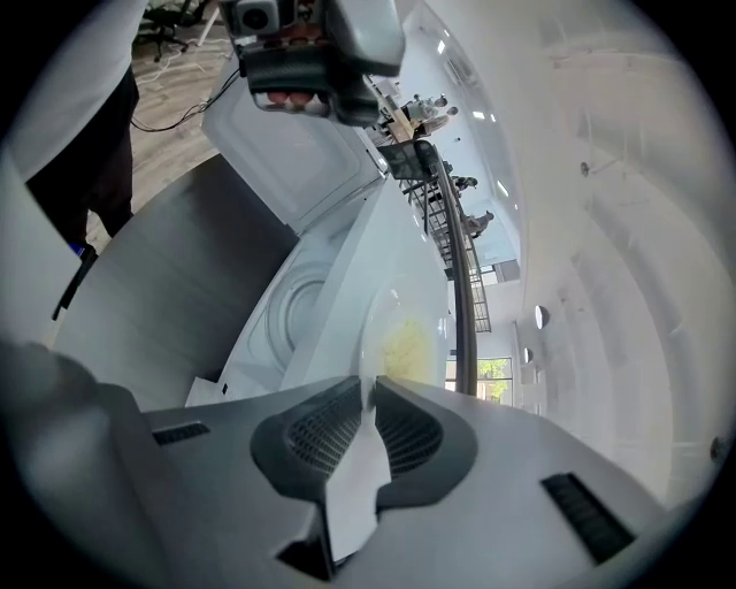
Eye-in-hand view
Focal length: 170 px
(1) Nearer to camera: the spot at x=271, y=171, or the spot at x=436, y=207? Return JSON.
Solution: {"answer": "spot at x=271, y=171"}
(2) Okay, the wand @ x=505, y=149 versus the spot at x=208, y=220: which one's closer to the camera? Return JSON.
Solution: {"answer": null}
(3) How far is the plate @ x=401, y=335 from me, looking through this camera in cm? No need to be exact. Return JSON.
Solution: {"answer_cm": 16}
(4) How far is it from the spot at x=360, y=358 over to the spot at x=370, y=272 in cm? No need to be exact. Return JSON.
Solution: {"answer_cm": 8}
